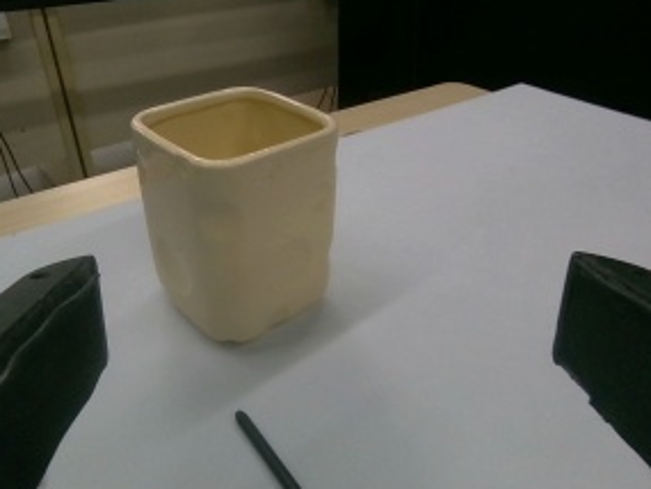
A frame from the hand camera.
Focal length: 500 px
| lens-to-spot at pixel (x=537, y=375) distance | 0.258 m. |
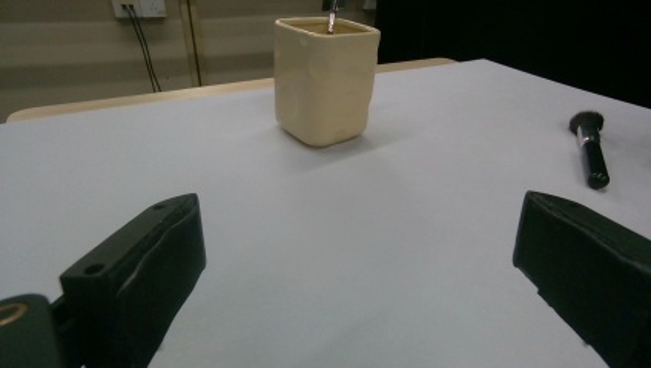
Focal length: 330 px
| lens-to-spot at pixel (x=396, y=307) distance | 0.192 m. |
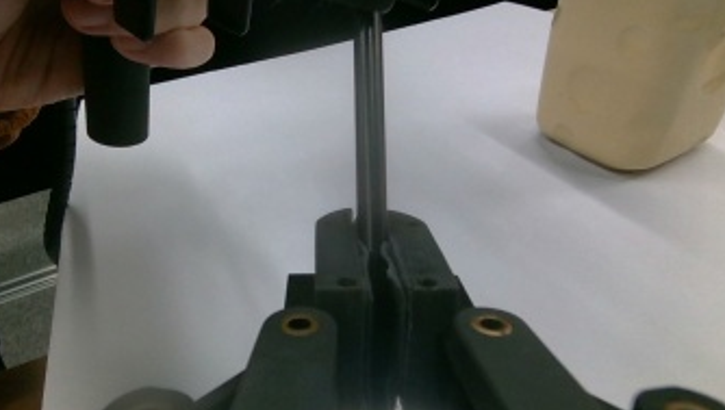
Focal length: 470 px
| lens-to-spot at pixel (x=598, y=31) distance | 0.261 m. |
